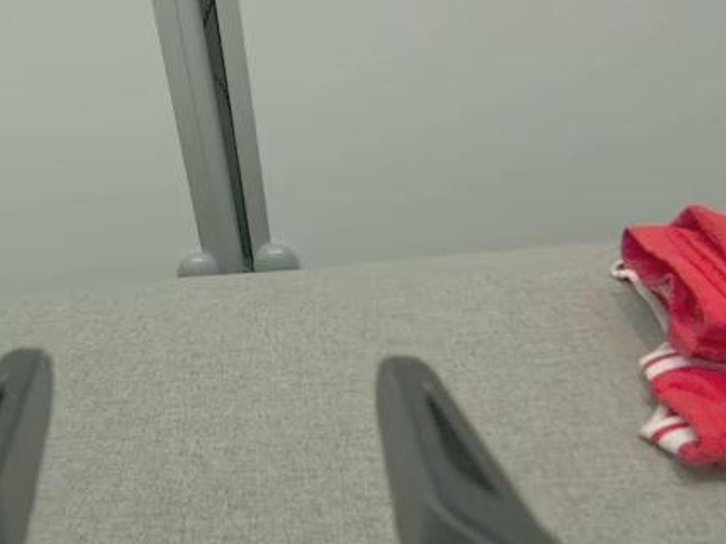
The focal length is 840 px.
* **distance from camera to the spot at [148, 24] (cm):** 66
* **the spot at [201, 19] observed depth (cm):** 67
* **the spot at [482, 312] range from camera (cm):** 38
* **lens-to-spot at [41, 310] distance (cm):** 43
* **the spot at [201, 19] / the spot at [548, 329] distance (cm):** 44
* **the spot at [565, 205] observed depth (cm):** 74
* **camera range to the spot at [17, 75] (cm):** 67
